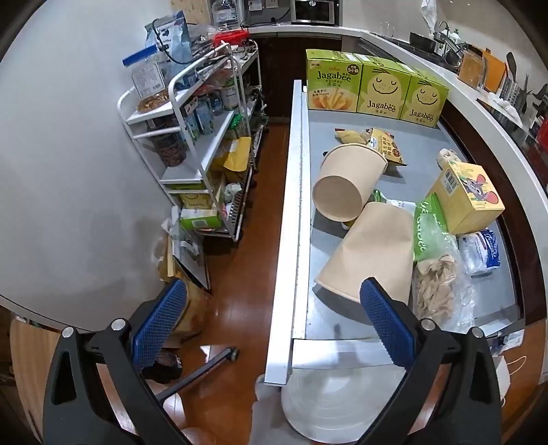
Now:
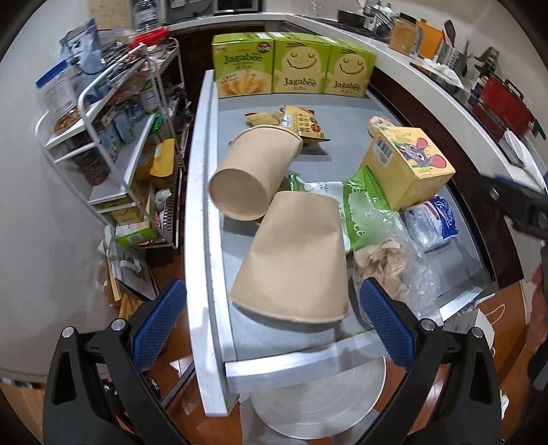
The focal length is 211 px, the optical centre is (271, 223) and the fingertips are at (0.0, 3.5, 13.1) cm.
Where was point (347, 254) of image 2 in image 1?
[413, 263]
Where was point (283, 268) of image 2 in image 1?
[367, 264]
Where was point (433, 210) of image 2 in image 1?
[482, 241]
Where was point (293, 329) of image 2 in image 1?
[358, 319]
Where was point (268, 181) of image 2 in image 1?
[363, 192]
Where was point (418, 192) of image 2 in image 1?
[472, 222]
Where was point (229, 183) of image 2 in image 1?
[333, 188]
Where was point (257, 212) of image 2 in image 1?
[349, 215]
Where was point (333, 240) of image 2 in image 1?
[407, 248]
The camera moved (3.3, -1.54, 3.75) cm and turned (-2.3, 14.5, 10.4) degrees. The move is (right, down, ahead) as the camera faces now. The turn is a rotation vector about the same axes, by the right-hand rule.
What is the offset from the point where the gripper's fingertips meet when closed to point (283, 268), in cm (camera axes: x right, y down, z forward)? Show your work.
Same point in image 1: (367, 264)
Lens distortion: too large to triangulate
Depth by eye: about 13.9 cm
Right of the camera = (x - centre x) * depth / focal length = (283 - 271) * 13.9 / 211 = 0.8 cm
Down from the camera = (y - centre y) * depth / focal length = (268 - 223) * 13.9 / 211 = 3.0 cm
Offset = (right, down, depth) - fingertips = (0.8, 3.0, 13.9) - (0.0, 3.5, 13.1) = (0.8, -0.5, 0.8) cm
Would the fingertips close on that exact spot? maybe
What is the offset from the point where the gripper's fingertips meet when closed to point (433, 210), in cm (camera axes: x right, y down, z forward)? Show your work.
Same point in image 1: (482, 241)
Lens distortion: too large to triangulate
Depth by eye: about 19.1 cm
Right of the camera: about 18.7 cm
Down from the camera: about -1.5 cm
Offset = (right, down, depth) - fingertips = (18.7, -1.5, 19.1) - (0.0, 3.5, 13.1) = (18.7, -5.0, 6.0) cm
Would the fingertips close on that exact spot? no
